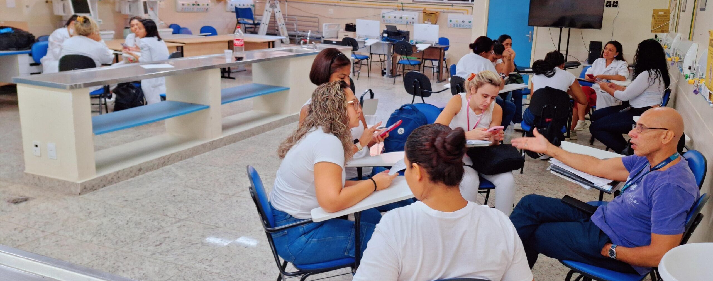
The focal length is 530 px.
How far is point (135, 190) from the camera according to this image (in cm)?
378

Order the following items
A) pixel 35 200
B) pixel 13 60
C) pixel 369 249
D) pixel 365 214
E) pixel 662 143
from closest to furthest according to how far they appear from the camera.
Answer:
pixel 369 249 → pixel 662 143 → pixel 365 214 → pixel 35 200 → pixel 13 60

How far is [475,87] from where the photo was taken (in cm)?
311

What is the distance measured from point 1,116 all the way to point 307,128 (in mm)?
5263

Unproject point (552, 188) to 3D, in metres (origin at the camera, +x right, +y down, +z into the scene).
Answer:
(1.50, 0.37, 4.09)

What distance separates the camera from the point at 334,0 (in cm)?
1248

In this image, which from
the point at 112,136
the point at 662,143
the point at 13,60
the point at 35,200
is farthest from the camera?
the point at 13,60

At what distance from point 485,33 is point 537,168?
376 cm

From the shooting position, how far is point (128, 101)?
230 inches

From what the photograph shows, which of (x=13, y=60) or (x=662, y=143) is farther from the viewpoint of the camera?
(x=13, y=60)

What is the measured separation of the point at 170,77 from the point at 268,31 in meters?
8.67

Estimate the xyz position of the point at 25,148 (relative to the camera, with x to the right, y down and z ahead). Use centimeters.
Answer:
(-234, 6, 378)

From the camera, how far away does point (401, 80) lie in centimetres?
979

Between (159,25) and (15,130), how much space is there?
4.82 m

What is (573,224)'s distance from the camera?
2176 mm

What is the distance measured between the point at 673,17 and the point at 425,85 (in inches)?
118

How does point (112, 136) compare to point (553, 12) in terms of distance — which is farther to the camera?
point (553, 12)

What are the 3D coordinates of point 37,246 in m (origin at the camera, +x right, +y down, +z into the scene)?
(-1.75, 0.58, 2.93)

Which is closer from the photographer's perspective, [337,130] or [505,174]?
[337,130]

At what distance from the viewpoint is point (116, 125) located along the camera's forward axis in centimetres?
392

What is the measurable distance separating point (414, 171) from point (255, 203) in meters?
0.77

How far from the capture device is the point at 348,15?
12.4 meters

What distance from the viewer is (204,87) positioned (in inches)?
185
